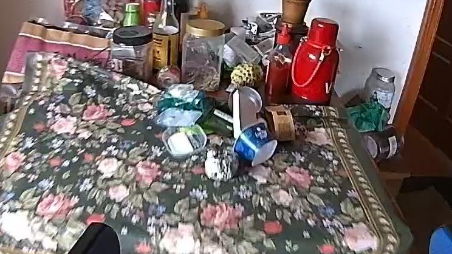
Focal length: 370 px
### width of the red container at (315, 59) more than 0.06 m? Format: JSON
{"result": true}

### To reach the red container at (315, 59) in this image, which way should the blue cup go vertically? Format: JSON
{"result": "up"}

